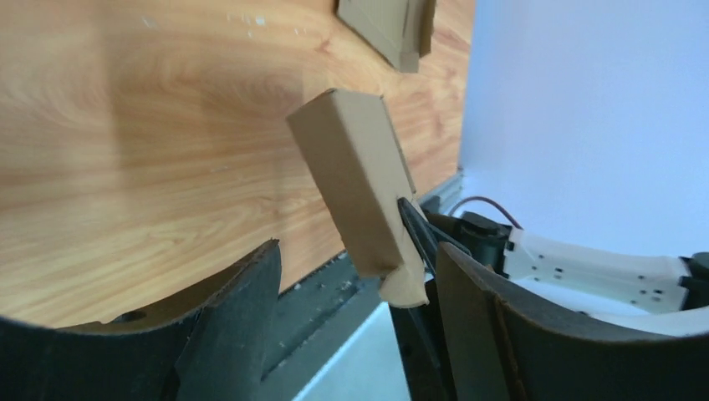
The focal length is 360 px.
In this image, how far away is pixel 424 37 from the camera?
1.428 ft

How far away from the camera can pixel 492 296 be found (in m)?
0.09

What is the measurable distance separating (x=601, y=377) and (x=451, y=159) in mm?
706

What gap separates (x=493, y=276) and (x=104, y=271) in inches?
7.28

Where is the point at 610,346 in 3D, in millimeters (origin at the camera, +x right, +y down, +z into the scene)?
(32, 18, 46)

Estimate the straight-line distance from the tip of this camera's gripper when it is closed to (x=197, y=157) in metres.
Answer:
0.13

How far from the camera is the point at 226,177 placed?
0.24 meters

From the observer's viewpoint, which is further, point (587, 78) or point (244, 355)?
point (587, 78)

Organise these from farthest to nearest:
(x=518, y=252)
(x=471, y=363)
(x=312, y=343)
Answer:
(x=518, y=252), (x=312, y=343), (x=471, y=363)

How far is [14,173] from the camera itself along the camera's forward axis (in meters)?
0.14

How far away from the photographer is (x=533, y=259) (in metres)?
0.48

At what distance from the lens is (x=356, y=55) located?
0.35 meters

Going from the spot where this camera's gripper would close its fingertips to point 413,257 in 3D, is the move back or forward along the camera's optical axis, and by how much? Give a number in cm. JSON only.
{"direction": "forward", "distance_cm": 4.7}

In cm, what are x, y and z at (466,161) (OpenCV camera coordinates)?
(24.2, -9.7, 82.7)

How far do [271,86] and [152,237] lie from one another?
131mm

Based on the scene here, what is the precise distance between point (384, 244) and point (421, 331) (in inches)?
2.78

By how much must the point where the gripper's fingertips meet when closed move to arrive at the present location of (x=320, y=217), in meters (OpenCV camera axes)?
(-0.037, -0.004, 0.198)

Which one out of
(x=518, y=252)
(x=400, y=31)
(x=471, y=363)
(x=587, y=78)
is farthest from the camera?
(x=587, y=78)

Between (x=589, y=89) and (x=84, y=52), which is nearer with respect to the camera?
(x=84, y=52)

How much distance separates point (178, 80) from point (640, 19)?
0.76 m

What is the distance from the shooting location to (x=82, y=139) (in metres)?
0.16

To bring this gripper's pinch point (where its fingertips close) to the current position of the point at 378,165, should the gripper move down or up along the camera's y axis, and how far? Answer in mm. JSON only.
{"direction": "up", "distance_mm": 37}

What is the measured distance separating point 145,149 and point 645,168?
0.80 metres

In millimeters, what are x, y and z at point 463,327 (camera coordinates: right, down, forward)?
(31, 37, 108)

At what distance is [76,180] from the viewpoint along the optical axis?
0.16 meters

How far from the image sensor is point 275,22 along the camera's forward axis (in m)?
0.25
